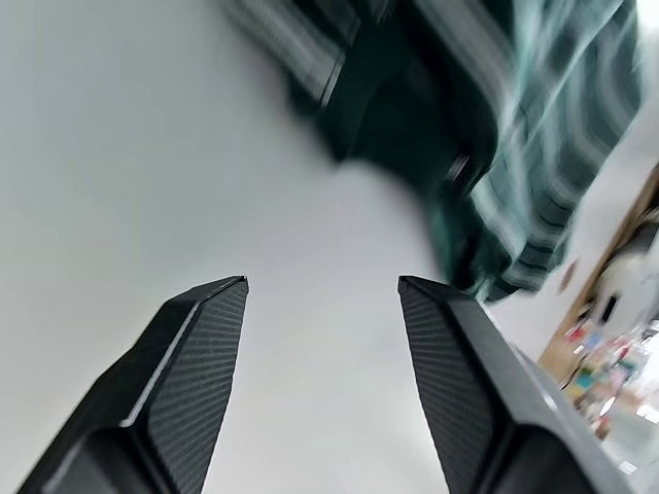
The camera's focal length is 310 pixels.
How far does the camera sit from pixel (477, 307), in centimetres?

6.9 centimetres.

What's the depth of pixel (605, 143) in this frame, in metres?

0.254 metres.

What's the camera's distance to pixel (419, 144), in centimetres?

14.3 centimetres.

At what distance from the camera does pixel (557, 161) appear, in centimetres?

24.1 centimetres.

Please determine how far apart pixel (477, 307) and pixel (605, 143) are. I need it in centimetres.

29.1 centimetres.

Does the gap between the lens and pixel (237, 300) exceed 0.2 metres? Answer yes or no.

No.

